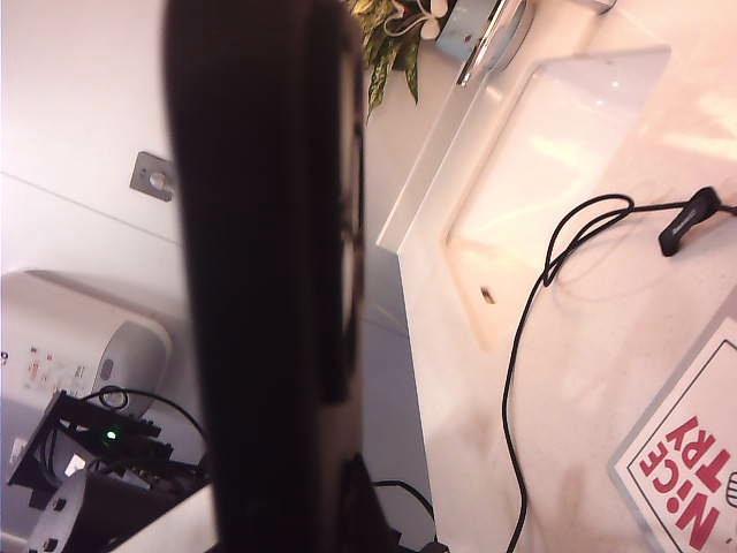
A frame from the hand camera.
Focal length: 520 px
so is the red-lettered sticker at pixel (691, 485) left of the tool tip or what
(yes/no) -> no
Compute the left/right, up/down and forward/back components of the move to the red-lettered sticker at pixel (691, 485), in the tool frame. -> 13.7 cm right, 10.5 cm down, 7.9 cm forward
